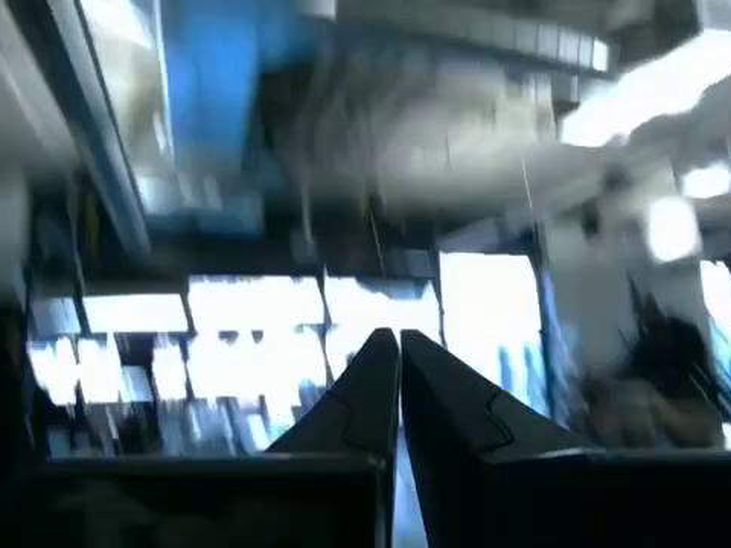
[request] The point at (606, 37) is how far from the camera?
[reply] The depth is 133.8 centimeters.
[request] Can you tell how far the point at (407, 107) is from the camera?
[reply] The camera is 151.0 centimeters from the point at (407, 107).
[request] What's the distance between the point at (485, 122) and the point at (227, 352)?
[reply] I get 113.2 centimeters.
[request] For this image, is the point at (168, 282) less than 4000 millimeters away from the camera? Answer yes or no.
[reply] Yes.
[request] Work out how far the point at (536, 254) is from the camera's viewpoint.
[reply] The point at (536, 254) sits about 204.6 centimeters away.
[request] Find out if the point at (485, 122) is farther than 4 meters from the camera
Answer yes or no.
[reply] No.
